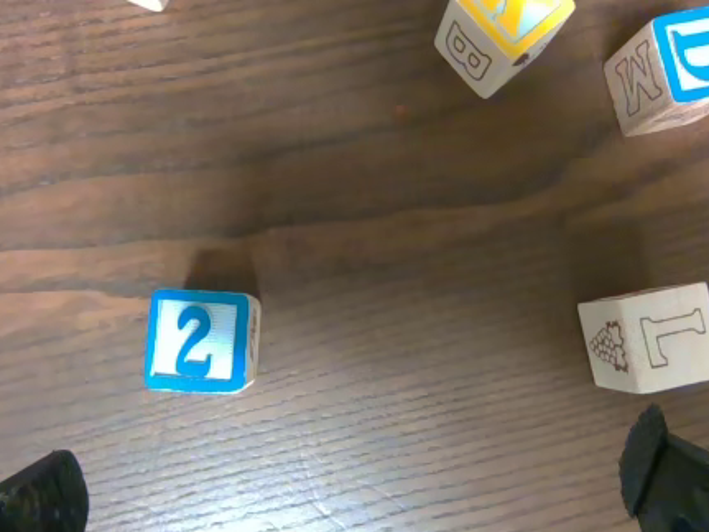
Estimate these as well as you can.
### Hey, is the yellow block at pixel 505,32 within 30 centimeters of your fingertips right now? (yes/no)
yes

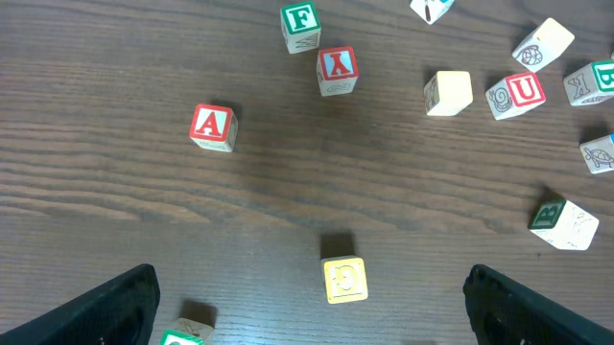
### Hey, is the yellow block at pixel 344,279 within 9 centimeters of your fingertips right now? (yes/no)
no

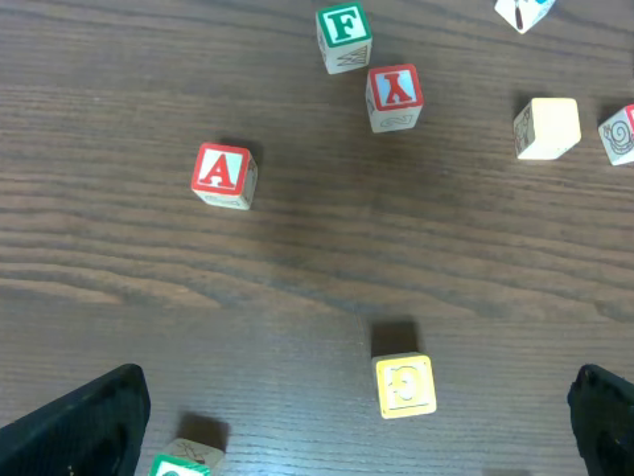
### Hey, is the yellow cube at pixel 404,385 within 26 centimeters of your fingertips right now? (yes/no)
yes

